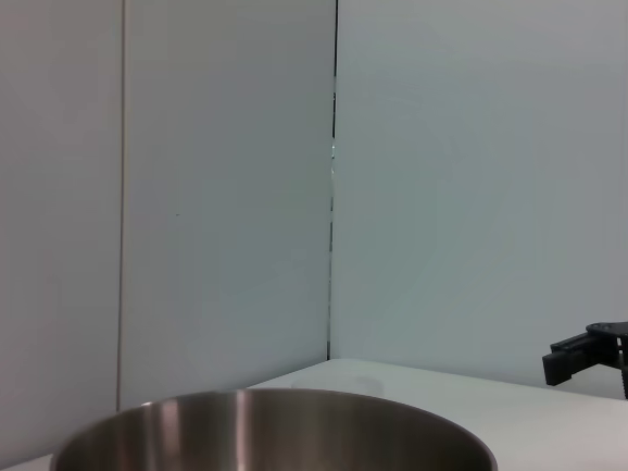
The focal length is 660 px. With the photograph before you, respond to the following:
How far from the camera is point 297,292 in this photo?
2.923 ft

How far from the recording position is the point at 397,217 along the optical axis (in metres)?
0.91

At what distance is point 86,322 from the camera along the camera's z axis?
599 millimetres

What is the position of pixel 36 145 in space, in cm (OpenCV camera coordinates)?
(-23.0, -7.5, 54.8)

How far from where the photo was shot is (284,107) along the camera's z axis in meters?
0.85

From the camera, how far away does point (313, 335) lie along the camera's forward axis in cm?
92.7

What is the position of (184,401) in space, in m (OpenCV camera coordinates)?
(-0.080, 0.102, 0.406)

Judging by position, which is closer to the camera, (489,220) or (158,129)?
(158,129)

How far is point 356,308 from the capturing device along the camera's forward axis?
94.1 centimetres

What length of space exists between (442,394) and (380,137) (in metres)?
0.36

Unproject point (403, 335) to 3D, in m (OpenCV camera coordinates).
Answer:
(0.122, 0.136, 0.905)

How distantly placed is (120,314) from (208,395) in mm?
246

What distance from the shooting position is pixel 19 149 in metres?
0.54

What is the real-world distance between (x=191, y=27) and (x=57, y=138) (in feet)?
0.70

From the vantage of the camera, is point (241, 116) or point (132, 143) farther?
point (241, 116)

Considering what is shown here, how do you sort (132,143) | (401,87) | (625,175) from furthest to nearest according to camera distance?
(401,87) > (625,175) > (132,143)

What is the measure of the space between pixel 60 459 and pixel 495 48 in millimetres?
721

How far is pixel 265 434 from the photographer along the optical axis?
424 mm

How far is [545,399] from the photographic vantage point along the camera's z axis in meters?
0.77

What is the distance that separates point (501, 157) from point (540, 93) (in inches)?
3.45

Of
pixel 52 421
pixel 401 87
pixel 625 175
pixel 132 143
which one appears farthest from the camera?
pixel 401 87

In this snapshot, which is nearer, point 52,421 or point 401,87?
point 52,421

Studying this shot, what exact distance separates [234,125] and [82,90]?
215 mm
